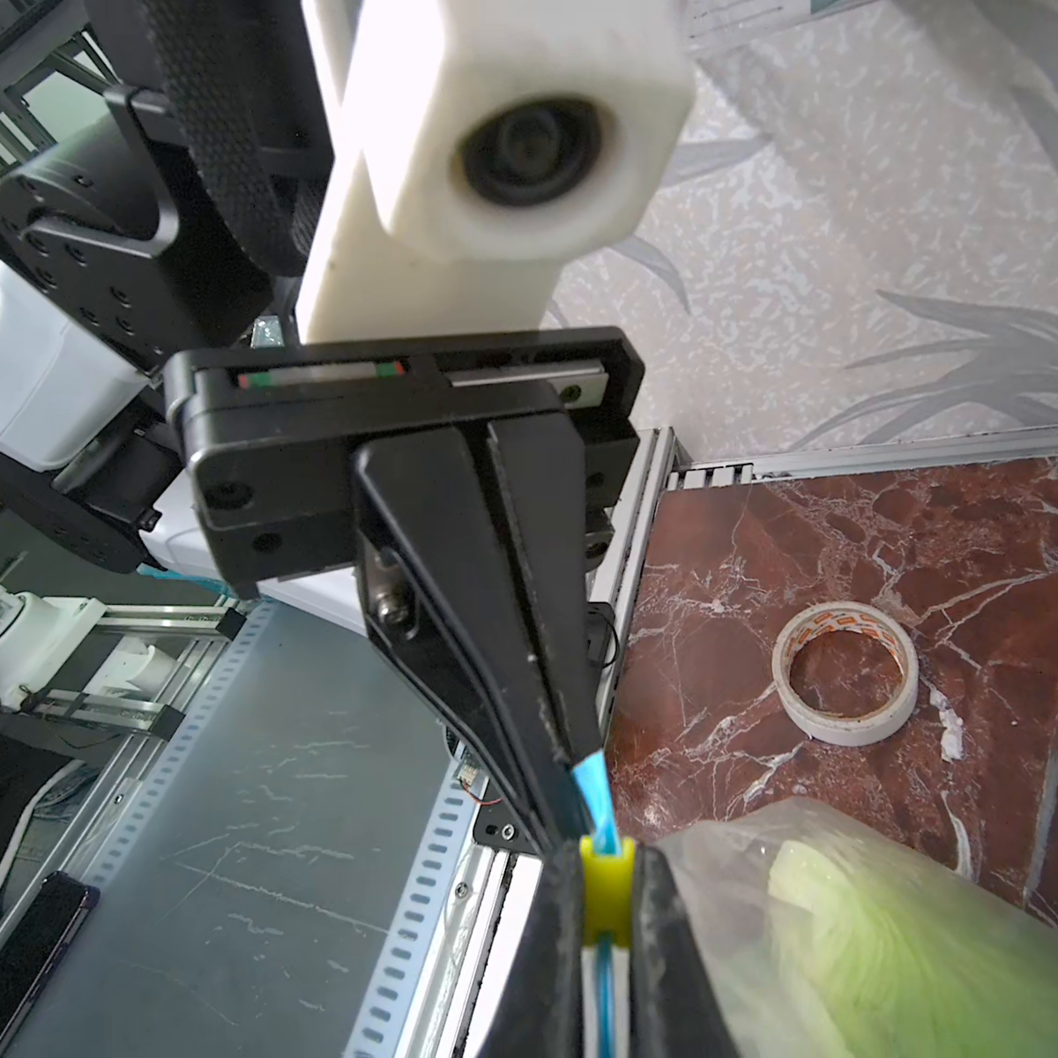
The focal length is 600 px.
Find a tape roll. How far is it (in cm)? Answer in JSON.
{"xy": [823, 619], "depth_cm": 44.1}
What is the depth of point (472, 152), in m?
0.076
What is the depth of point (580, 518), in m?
0.124
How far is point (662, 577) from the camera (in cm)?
54.0
